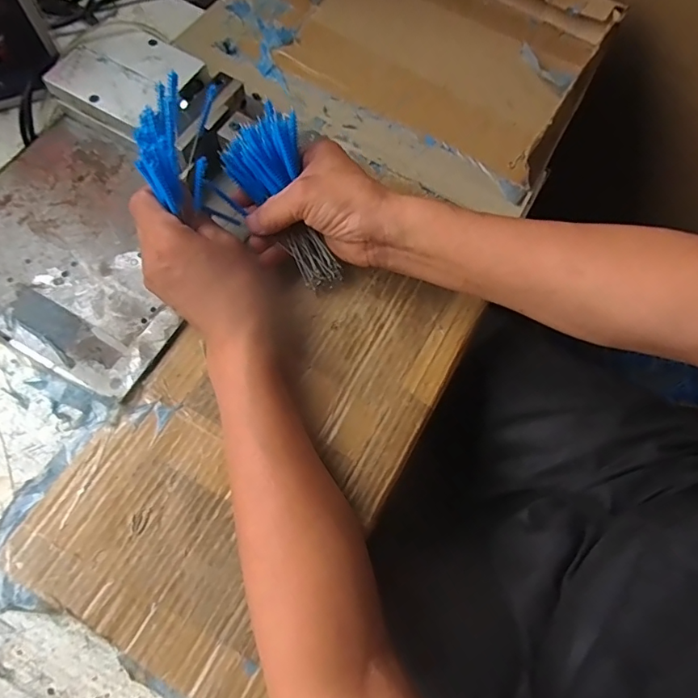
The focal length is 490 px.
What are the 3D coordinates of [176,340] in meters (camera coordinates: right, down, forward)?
(-0.143, -0.007, 0.403)

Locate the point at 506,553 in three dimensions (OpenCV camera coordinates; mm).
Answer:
(135, 176, 418)

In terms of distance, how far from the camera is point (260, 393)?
336mm

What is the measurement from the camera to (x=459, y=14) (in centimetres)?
57.0

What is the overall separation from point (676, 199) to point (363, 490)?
30.63 inches

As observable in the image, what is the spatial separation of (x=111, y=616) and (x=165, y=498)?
8.1 cm

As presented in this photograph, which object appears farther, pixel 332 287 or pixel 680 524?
pixel 332 287

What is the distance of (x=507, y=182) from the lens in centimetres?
48.2

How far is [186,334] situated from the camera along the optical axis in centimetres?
40.5

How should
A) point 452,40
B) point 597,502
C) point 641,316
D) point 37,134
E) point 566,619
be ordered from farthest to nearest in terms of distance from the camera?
1. point 452,40
2. point 37,134
3. point 597,502
4. point 566,619
5. point 641,316

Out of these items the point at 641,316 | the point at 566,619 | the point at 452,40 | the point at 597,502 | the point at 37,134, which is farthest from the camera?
the point at 452,40

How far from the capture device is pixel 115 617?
13.10 inches

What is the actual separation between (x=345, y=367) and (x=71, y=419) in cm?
22.0

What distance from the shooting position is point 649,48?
650 mm

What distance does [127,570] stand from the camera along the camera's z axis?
0.34 m

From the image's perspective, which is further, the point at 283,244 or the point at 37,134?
the point at 37,134

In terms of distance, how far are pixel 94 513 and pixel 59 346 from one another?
13.6 cm

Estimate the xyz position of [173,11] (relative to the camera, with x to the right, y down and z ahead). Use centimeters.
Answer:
(-20.2, -38.8, 55.8)

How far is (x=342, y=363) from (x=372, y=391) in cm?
3.4

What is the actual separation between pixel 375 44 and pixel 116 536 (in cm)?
54.9

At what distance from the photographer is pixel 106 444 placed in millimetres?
372

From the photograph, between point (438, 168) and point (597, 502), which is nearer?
point (597, 502)

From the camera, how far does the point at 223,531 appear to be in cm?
35.8
